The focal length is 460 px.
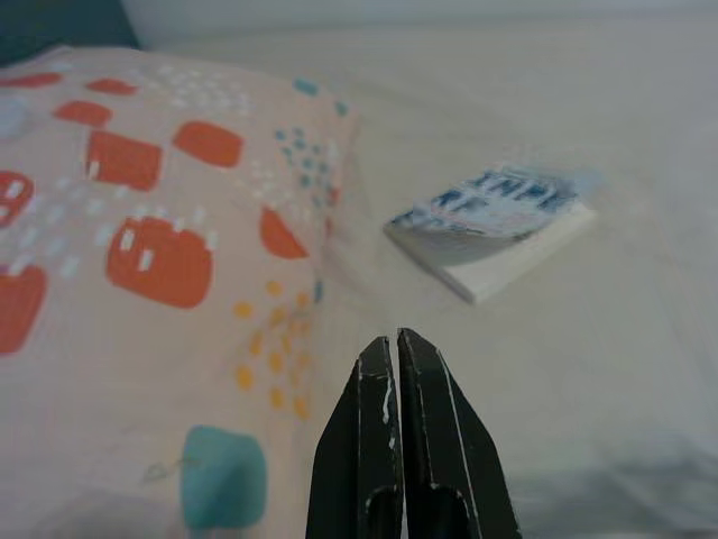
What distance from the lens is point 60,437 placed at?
21.1 centimetres

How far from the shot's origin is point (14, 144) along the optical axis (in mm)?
306

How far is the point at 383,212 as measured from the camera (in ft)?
1.705

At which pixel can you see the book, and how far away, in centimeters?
[494, 226], 47.0 centimeters

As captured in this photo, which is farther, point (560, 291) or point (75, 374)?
point (560, 291)

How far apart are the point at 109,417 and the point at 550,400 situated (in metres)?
0.311

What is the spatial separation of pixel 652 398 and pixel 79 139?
1.574 ft

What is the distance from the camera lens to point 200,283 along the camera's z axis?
29.0cm

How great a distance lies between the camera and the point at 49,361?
225 millimetres

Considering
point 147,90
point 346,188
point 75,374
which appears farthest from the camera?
point 346,188

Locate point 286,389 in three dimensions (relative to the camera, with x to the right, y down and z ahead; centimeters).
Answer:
(-4.9, 7.8, 29.8)

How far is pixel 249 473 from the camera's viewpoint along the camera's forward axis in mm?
247

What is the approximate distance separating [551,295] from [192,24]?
0.795m

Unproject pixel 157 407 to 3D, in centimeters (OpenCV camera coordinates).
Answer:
(-10.6, 7.2, 23.6)

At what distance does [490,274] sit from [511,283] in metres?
0.021

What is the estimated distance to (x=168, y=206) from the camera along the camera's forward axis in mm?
315

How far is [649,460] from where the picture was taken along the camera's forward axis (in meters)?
0.334

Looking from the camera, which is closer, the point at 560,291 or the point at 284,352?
the point at 284,352
